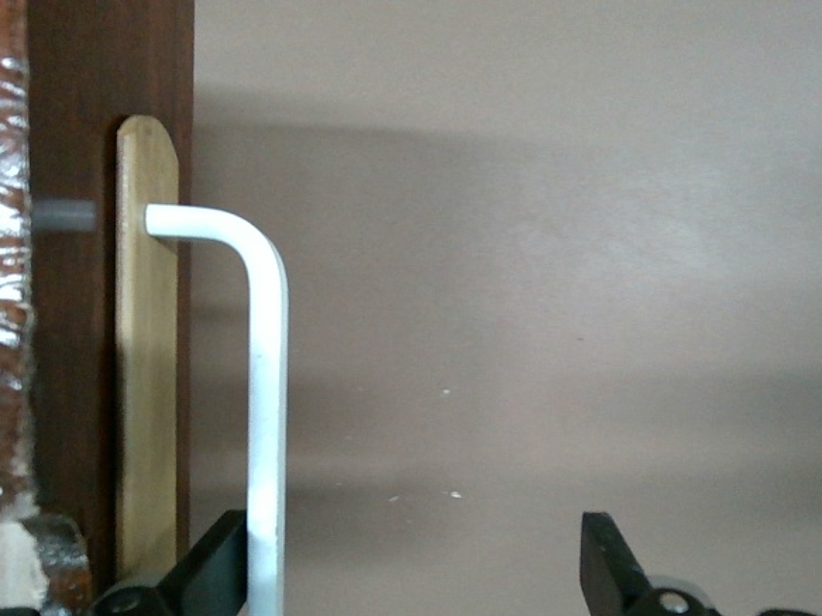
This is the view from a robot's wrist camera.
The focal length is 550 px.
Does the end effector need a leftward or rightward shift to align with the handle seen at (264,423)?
My answer: left.
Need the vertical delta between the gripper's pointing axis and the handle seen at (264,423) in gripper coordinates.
Looks like 4.7 centimeters up.
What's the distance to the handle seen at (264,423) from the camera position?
Estimated at 12.8 centimeters.
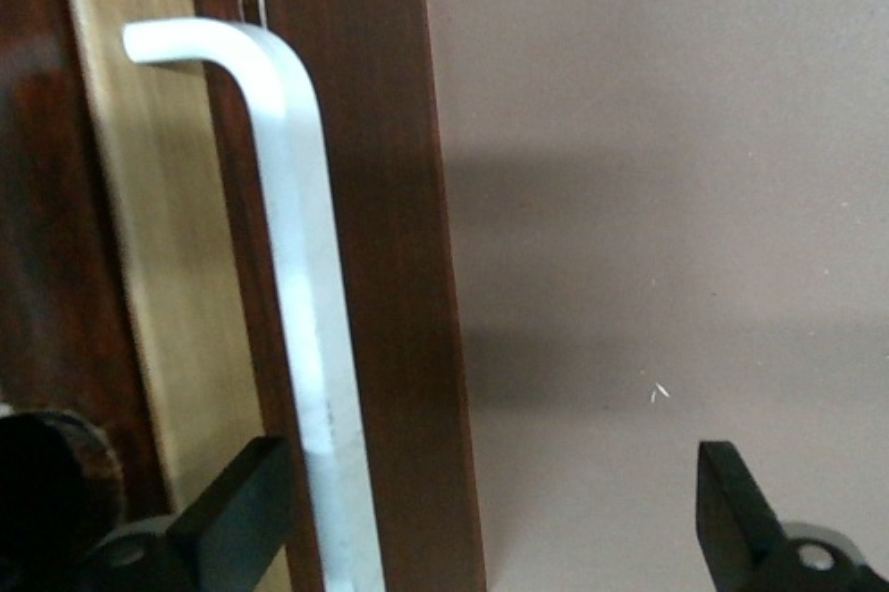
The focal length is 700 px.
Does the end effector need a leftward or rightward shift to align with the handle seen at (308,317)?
My answer: left.
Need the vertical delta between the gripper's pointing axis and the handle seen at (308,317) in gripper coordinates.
Looks like 4.6 centimeters up.
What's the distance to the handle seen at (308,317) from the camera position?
Estimated at 13.1 centimeters.
